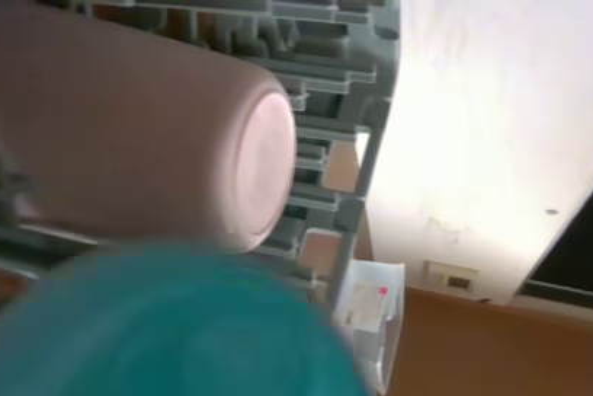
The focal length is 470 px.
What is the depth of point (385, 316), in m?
0.761
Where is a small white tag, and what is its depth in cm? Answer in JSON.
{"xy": [364, 315], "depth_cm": 76.7}
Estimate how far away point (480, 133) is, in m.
0.653
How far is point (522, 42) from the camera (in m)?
0.499
